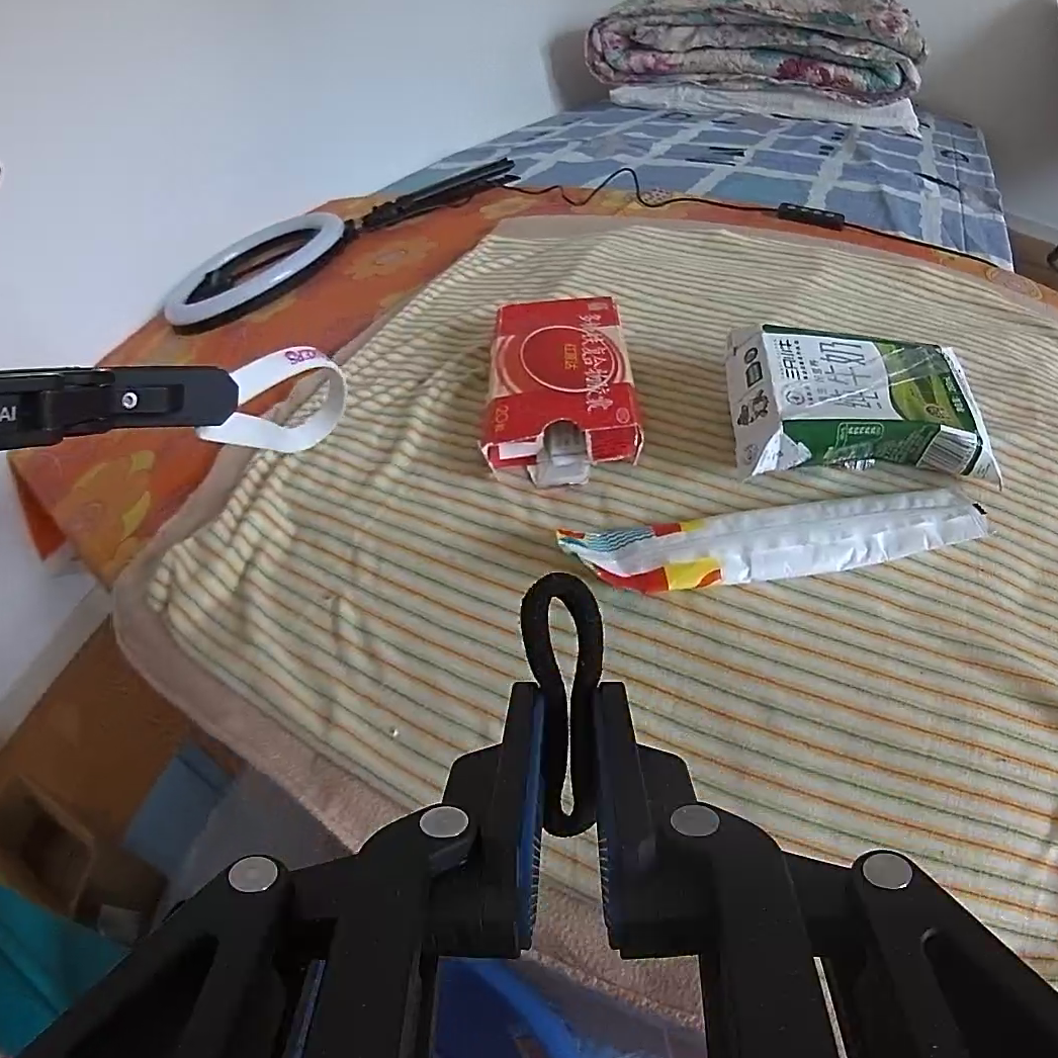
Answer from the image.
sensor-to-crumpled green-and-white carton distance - 0.260m
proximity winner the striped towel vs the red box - The striped towel
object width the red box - 0.079m
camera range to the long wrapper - 0.245m
